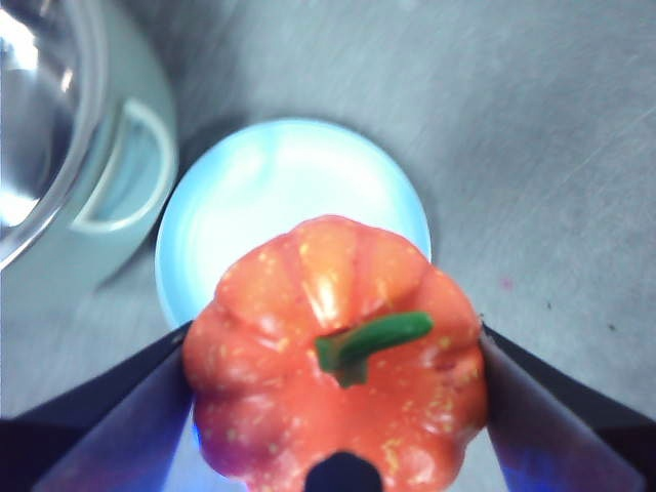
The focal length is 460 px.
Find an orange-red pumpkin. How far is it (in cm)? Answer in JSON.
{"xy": [339, 358], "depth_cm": 9.0}
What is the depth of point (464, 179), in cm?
37.3
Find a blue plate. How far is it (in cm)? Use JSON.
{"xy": [276, 194], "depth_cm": 36.5}
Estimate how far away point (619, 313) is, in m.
0.369
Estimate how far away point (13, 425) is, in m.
0.066
